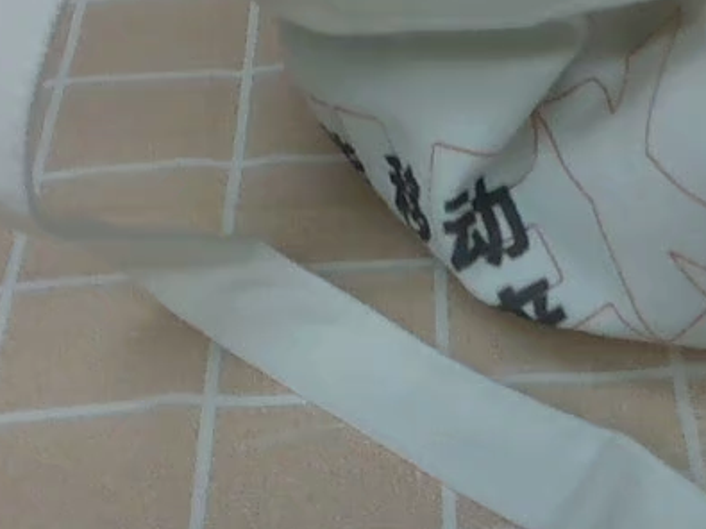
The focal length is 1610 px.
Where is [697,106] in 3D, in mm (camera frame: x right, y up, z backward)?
(59, 27, -272)

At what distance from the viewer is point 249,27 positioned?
41.9 cm

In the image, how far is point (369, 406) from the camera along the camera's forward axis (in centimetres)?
31.4

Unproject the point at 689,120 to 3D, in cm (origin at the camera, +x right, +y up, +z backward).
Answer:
(5.8, 2.5, -27.4)

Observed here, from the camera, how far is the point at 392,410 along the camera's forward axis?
313 millimetres

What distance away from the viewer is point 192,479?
12.08 inches

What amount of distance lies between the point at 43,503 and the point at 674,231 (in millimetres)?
127

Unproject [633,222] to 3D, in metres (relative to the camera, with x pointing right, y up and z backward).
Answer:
(0.050, 0.008, -0.286)

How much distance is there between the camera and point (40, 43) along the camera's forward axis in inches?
9.89

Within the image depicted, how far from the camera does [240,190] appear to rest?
0.369 m

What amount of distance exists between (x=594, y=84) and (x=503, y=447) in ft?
0.229

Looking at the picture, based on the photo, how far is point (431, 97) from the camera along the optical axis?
29.1 cm

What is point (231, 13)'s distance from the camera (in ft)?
1.397

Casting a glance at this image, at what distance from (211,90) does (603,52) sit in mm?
137

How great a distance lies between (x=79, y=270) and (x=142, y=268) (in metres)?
0.036

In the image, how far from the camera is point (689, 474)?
29.5cm
